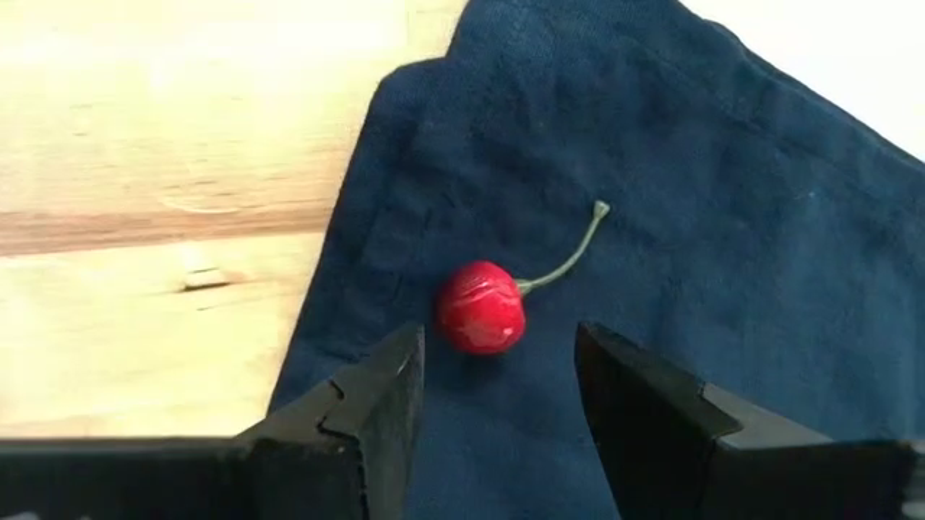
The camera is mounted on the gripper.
Determine the left-right offset of the dark navy cloth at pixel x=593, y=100 from the fingertips. Tell me briefly.
Answer:
Best guess: 20 millimeters right.
Gripper pointing at the red berry at pixel x=480, y=308 with under 24 millimeters of offset from its axis?
Answer:
Yes.
how do i move the hand so it points straight at the thin stem, left/right and up/down
Tell me briefly.
Answer:
It needs 5 millimeters right and 9 millimeters up.
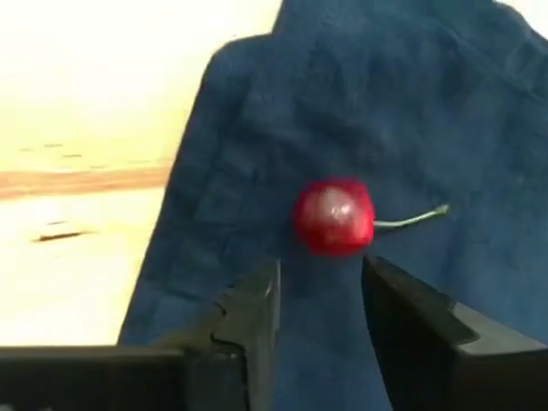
Determine the left-right offset of the stem from the fingertips. Tell me briefly.
Answer:
Best guess: 17 millimeters right.
how do i move the hand so it points straight at the red berry, left/right and up/down
Tell me briefly.
Answer:
It needs 1 millimeter right and 20 millimeters up.
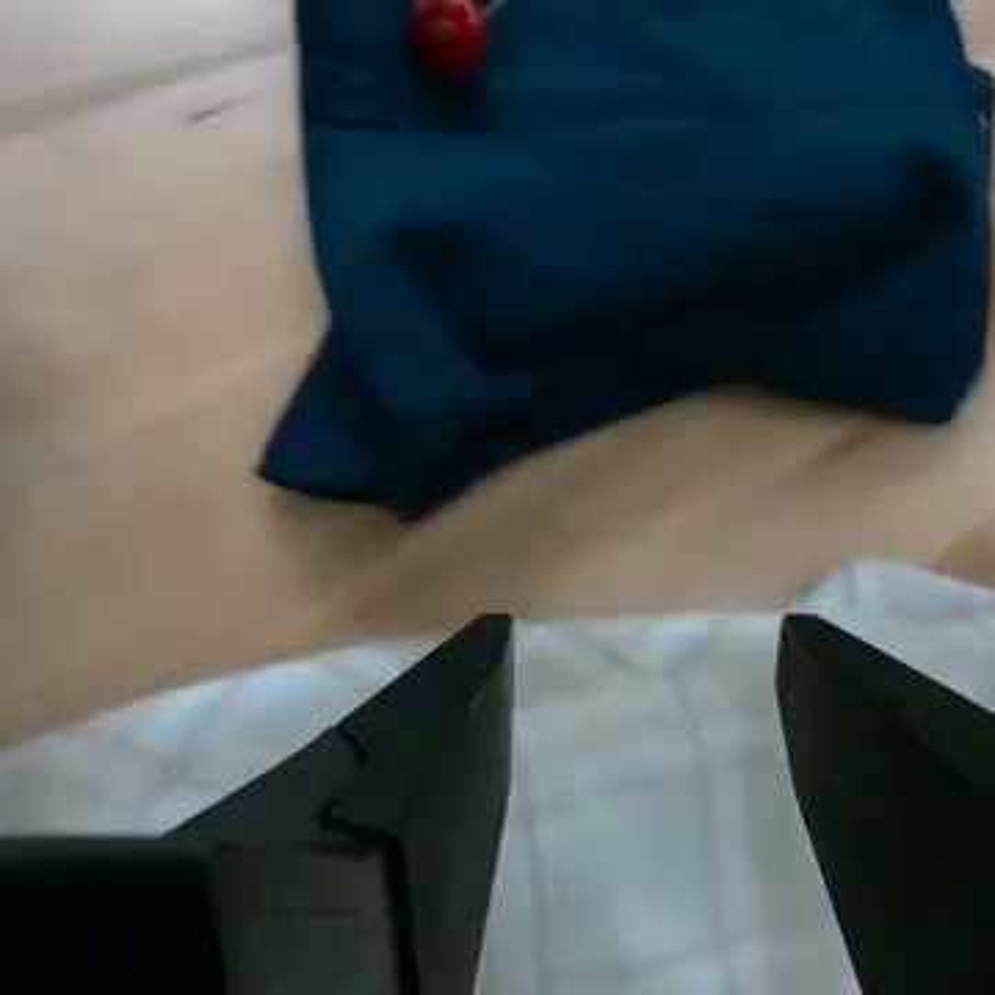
Determine the left-right offset of the red cherry from the fingertips. Tell me briefly.
Answer:
Best guess: 48 millimeters left.
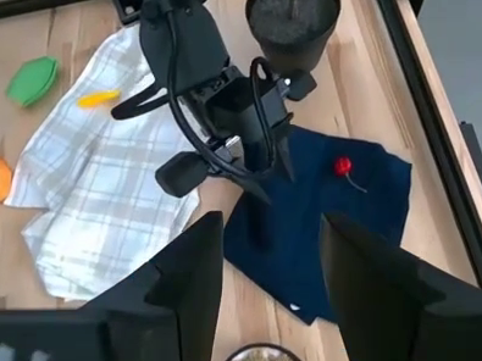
Determine the left-right offset of the red cherry from the fingertips. Tell me briefly.
Answer:
Best guess: 120 millimeters right.
